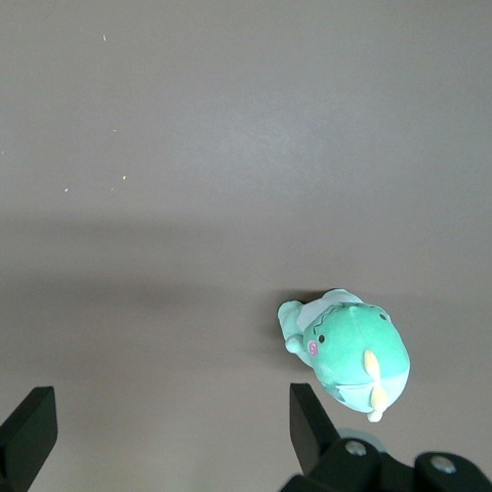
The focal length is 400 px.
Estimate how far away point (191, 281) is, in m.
0.562
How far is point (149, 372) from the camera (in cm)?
58.8
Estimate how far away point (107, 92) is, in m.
0.520
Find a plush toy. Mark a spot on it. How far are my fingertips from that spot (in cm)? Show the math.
Where the fingertips would meet: pixel (173, 392), depth: about 16.4 cm
Plush toy: pixel (345, 337), depth: about 39.5 cm
Forward = object depth - fingertip depth = 39.5 - 16.4 = 23.1 cm
Right of the fingertips: about 15.7 cm
Down from the fingertips: about 3.0 cm
Distance = sqrt(forward^2 + right^2 + down^2) = sqrt(23.1^2 + 15.7^2 + 3.0^2) = 28.1 cm
